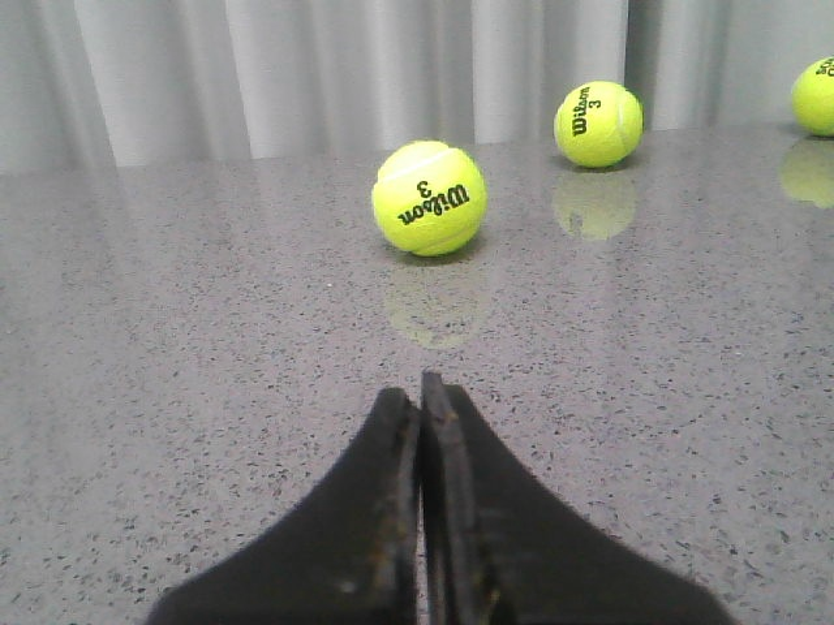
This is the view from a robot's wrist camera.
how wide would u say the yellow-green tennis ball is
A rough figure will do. 7 cm.
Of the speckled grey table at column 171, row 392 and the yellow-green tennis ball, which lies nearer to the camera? The speckled grey table.
